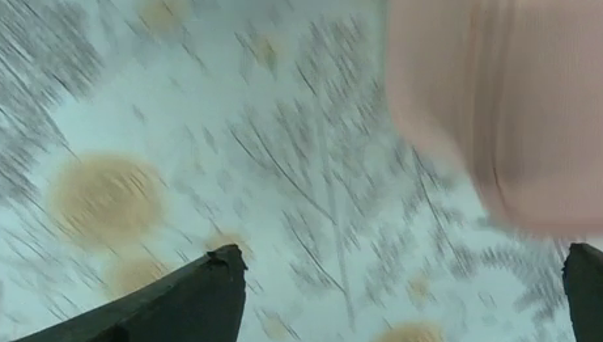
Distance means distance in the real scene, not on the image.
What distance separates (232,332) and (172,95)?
0.406 ft

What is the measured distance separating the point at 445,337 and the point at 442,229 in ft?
0.222

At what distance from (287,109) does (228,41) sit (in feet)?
0.121

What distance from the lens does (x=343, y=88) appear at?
0.254 meters

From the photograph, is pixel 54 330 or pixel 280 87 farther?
pixel 280 87

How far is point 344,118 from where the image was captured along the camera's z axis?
258mm

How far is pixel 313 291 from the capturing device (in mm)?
280

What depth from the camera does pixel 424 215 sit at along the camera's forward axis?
283 mm

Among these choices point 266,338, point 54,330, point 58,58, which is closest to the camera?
point 54,330

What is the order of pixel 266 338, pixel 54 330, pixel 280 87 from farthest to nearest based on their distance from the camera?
pixel 266 338, pixel 280 87, pixel 54 330

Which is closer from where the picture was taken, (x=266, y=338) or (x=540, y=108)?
(x=540, y=108)

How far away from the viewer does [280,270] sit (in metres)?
0.273

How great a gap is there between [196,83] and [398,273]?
0.136 meters

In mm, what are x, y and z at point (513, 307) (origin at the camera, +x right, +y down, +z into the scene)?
(124, 80, 315)

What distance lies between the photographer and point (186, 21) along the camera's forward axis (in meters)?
0.232

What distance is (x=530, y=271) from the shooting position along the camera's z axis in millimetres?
311

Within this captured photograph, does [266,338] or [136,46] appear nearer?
[136,46]

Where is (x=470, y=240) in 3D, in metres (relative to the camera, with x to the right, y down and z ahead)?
(0.091, 0.037, 0.294)

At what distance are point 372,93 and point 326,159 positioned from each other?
0.036 metres

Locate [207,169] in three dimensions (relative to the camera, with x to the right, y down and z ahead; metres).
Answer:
(-0.038, 0.000, 0.251)

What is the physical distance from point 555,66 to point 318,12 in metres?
0.122

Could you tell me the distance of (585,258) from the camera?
0.396 feet

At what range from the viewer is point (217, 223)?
0.259 meters
